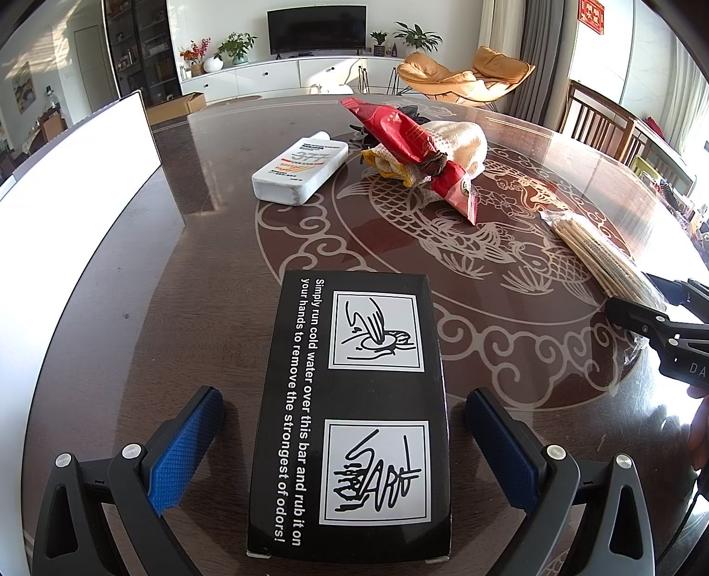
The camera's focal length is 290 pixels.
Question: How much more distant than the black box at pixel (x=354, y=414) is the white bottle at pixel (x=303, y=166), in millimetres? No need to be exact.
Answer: 126 millimetres.

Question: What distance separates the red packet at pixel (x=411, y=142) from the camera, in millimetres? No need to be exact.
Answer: 173 millimetres.

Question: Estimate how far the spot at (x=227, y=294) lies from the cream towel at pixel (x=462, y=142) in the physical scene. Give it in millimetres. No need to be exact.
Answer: 213 millimetres.

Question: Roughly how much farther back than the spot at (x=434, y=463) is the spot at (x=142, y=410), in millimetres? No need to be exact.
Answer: 31 millimetres.

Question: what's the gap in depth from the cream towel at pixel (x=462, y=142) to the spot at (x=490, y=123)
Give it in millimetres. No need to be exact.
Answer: 179 millimetres.

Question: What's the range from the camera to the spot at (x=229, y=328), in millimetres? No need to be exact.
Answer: 136 millimetres.

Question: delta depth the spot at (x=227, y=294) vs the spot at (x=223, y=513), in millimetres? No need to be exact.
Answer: 70 millimetres.

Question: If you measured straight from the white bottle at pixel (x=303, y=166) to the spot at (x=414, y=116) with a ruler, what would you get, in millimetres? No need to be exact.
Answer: 153 millimetres.

